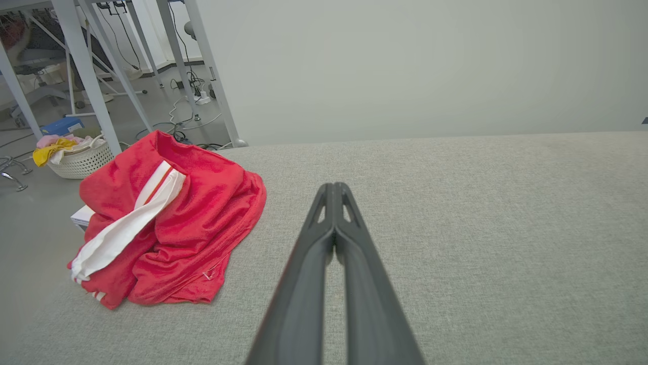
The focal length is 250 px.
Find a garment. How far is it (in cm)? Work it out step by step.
Position in the image: (176, 201)
Edge pixels: (112, 308), (198, 147)
Span in pixels = sqrt((198 - 112)^2 + (308 - 147)^2) = 183 px
Actual span: about 19.2 cm
Distance from the camera = focal length * actual span / span in pixels = 250 * 19.2 / 183 = 26.2 cm
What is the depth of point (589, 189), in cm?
29.7
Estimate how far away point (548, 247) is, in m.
0.24
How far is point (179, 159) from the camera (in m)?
0.31
